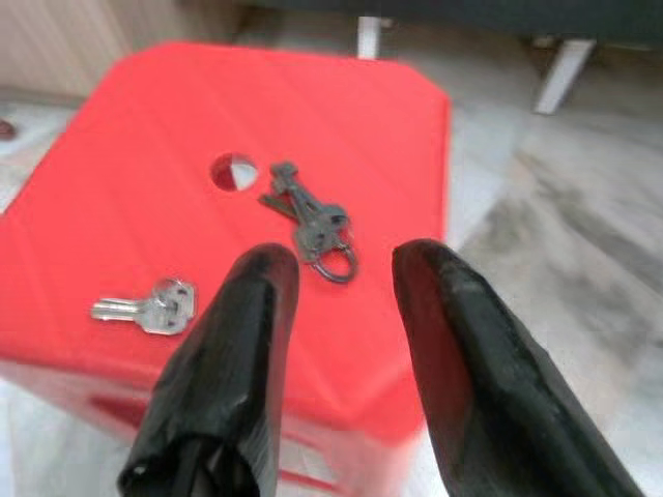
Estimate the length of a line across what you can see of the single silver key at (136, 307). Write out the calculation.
Actual size ≈ 5.3 cm
Edges: (92, 307), (195, 307)
Apparent size = 195 - 92 = 103 px
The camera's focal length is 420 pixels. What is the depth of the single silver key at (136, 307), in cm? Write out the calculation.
Distance from the camera = focal length · actual size / apparent size = 420 · 5.3 / 103 = 21.6 cm
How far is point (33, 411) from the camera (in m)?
0.608
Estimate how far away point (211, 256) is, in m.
0.223
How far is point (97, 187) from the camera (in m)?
0.253
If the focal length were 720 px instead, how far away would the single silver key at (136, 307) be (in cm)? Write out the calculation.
Distance from the camera = focal length · actual size / apparent size = 720 · 5.3 / 103 = 37.0 cm
